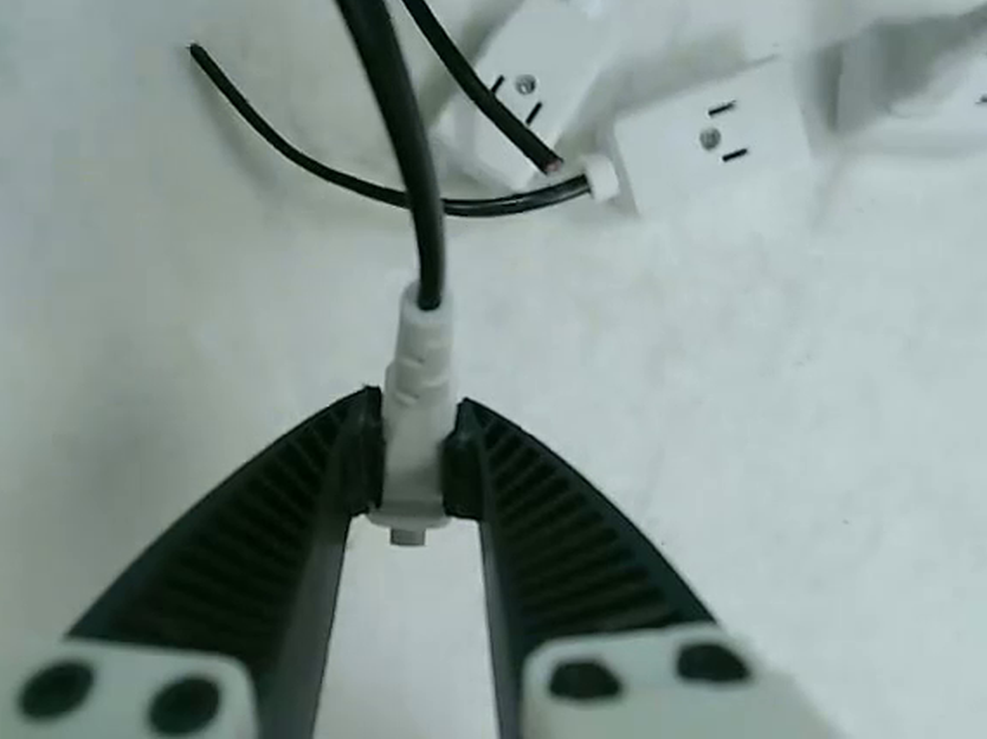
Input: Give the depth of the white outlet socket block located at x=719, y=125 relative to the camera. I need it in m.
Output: ~0.208 meters
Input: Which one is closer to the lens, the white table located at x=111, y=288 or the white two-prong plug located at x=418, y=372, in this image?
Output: The white two-prong plug
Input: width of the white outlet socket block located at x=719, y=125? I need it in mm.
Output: ~25 millimeters
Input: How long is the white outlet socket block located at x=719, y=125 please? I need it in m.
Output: ~0.049 meters
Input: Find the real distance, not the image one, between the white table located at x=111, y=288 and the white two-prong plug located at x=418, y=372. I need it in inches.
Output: ~5.8 inches
